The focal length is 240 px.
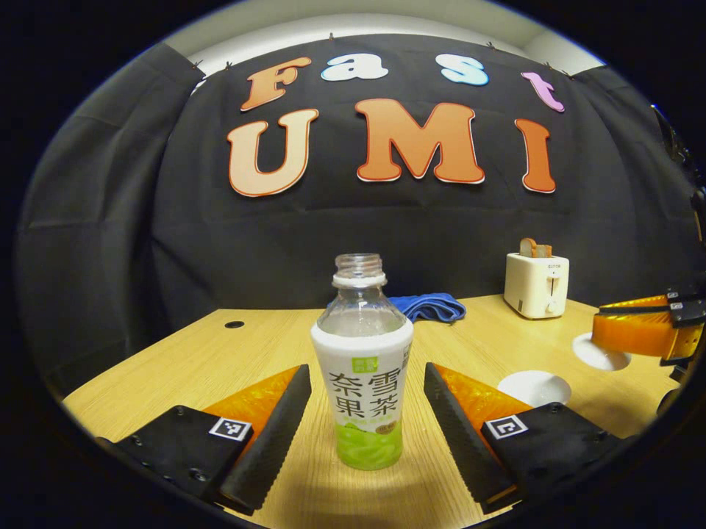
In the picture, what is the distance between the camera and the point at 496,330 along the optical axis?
1.302ft

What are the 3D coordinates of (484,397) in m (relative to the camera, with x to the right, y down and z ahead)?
(0.066, 0.076, 0.087)

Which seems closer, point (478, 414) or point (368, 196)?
point (478, 414)

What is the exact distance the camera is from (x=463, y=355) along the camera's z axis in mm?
322

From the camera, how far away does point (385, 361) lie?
10.8 cm

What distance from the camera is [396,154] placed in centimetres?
55.3

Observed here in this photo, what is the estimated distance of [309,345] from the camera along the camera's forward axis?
42.3cm

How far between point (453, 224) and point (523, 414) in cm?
60.2

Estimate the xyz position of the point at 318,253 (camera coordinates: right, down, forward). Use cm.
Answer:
(-9.4, -3.5, 62.5)

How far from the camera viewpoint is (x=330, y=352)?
111 mm

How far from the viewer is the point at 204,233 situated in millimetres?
633

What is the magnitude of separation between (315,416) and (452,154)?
70.7 centimetres

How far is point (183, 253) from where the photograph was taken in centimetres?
64.0

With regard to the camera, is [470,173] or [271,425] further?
[470,173]

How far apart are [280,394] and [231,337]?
0.436m

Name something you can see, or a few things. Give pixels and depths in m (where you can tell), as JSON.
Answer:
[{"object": "water bottle", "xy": [365, 366]}, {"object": "wooden counter", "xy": [246, 353], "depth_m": 0.387}]

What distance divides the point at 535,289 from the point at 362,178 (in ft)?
1.729

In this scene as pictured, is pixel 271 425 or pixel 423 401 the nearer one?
pixel 271 425
